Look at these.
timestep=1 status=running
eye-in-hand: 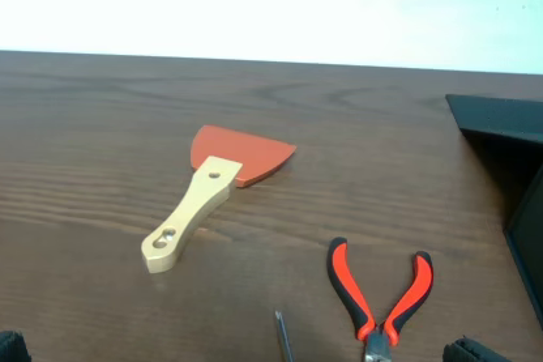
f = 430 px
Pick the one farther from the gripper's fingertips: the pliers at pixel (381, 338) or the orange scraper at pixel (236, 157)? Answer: orange scraper
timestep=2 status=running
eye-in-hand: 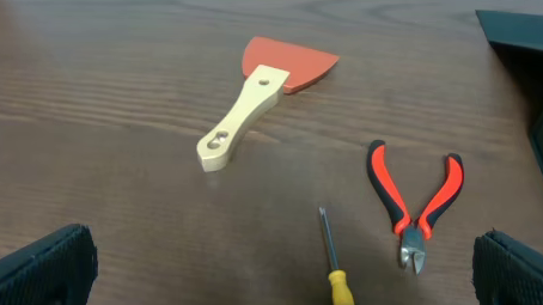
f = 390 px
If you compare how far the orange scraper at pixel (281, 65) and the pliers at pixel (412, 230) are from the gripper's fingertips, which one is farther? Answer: orange scraper
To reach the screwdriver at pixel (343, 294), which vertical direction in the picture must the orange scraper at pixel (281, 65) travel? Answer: down
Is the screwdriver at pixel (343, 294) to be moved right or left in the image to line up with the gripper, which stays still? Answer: left
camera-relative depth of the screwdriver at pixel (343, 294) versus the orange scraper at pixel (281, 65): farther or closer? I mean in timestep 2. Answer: closer
